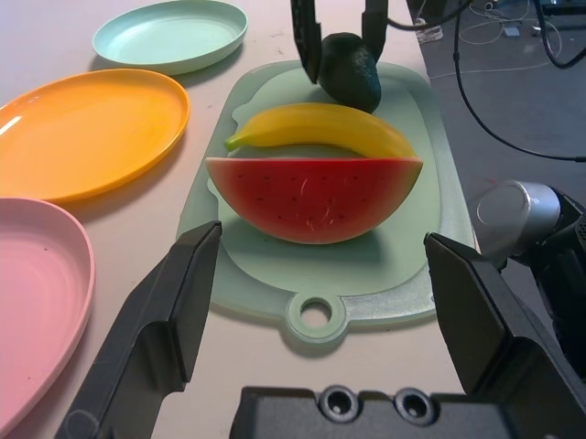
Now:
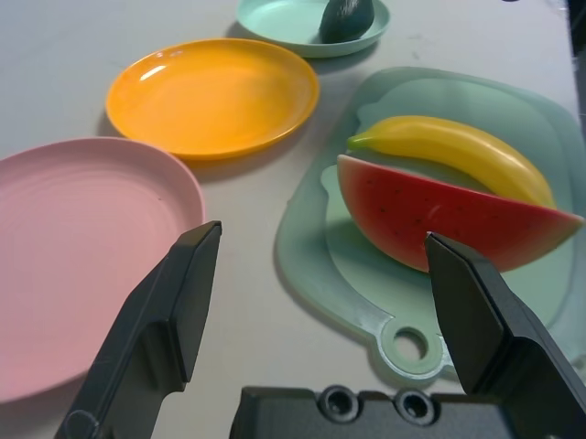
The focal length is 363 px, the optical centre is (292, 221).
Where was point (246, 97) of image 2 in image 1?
[121, 126]
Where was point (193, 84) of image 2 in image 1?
[62, 125]
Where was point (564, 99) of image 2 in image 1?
[413, 65]
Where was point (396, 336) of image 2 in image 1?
[303, 309]
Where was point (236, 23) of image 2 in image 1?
[97, 56]
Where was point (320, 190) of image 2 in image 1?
[210, 197]
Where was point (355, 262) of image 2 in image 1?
[254, 254]
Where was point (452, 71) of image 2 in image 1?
hidden
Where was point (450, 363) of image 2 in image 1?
[353, 318]
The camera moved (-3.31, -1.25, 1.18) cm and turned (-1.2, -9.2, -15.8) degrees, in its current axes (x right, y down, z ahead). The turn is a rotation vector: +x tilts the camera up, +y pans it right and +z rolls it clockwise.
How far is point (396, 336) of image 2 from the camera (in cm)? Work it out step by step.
In image 1: (303, 309)
Lens distortion: small
Corrected for the turn = (303, 309) rotated by (1.2, 9.2, 15.8) degrees = (337, 310)
Disparity in x = 337 − 396 = -59 px
Pixels from centre = 337 − 292 = 45 px
Depth = (focal length × move right − pixels from centre × move ahead) / disparity = (363 × (-3.31) − 45 × 1.18) / (-59) = (-1201.53 − 53.1) / (-59) = -1254.63 / (-59) = 21.3 cm
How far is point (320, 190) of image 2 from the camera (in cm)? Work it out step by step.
In image 1: (210, 197)
Lens distortion: small
Corrected for the turn = (210, 197) rotated by (1.2, 9.2, 15.8) degrees = (279, 177)
Disparity in x = 279 − 320 = -41 px
Pixels from centre = 279 − 292 = -13 px
Depth = (focal length × move right − pixels from centre × move ahead) / disparity = (363 × (-3.31) − (-13) × 1.18) / (-41) = (-1201.53 − (-15.34)) / (-41) = -1186.19 / (-41) = 28.9 cm
